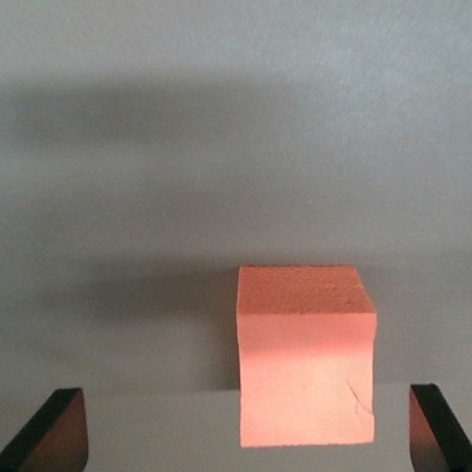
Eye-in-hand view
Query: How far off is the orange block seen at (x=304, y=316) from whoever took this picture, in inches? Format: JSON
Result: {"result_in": 9.1}
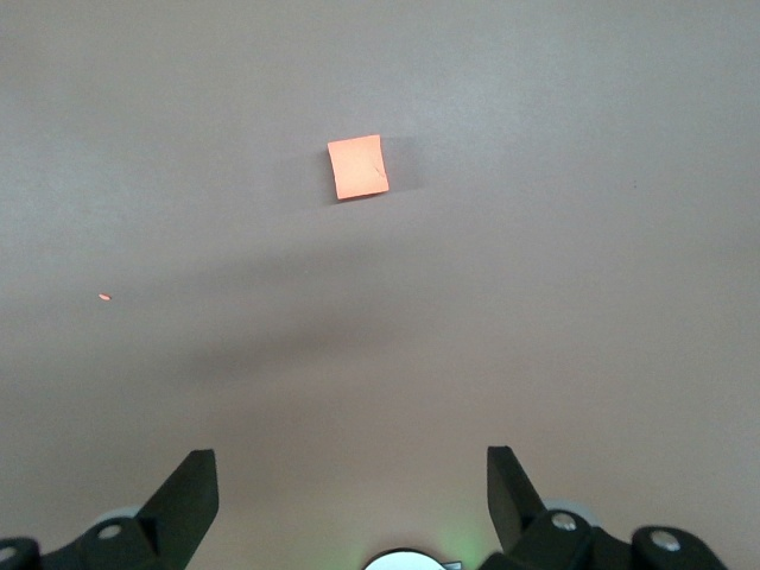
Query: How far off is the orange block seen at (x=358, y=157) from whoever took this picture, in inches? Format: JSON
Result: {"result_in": 20.2}
